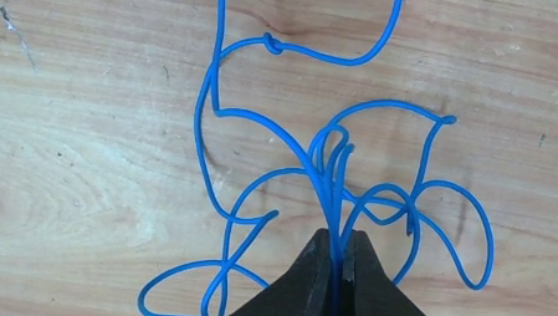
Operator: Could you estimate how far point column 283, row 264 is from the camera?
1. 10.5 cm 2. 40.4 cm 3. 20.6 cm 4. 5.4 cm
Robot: 3
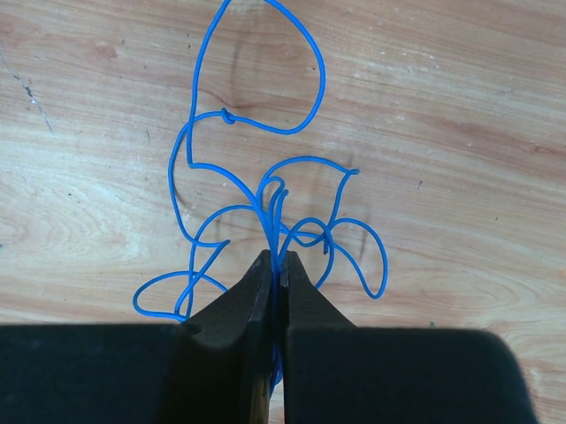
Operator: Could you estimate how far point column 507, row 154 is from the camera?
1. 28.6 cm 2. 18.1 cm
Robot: 2
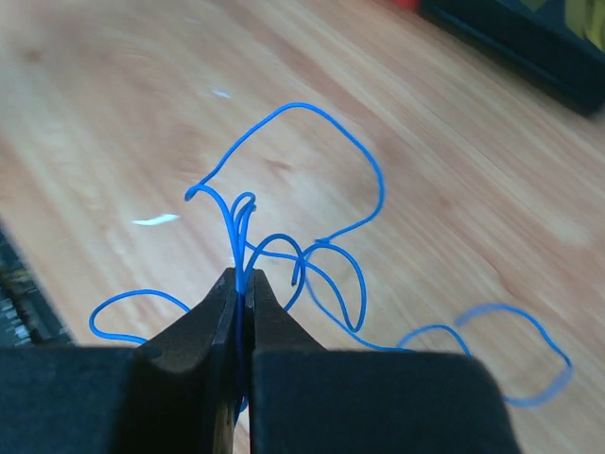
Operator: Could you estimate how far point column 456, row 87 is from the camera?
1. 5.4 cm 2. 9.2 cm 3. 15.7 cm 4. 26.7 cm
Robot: 4
